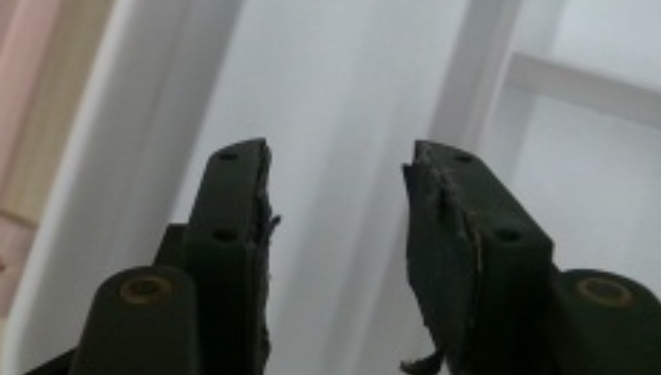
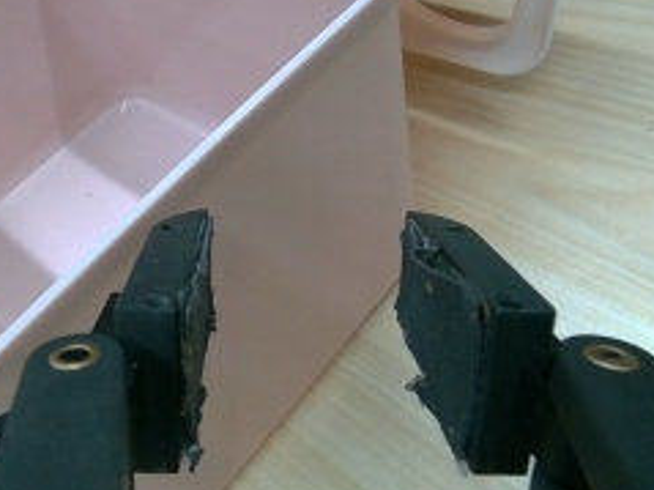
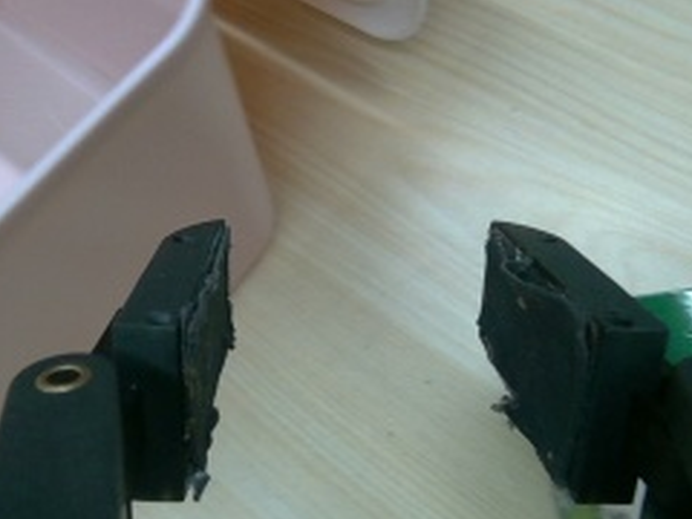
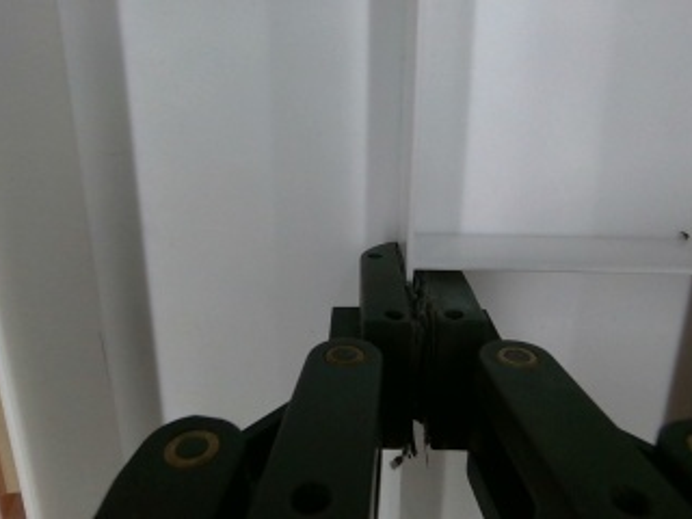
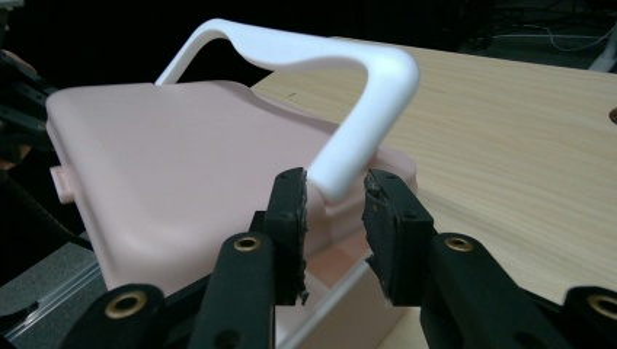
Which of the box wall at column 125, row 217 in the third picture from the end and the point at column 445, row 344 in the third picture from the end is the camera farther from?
I'd go with the point at column 445, row 344 in the third picture from the end.
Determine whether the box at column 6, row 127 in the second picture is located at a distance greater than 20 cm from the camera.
Yes.
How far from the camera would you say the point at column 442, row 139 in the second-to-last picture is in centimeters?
Roughly 15.6 cm from the viewpoint.
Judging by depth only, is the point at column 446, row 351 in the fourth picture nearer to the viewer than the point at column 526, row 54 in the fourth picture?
Yes.
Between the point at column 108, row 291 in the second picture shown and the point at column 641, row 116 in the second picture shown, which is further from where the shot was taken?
I think the point at column 641, row 116 in the second picture shown.
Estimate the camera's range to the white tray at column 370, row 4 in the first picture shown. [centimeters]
15.1 cm or so.
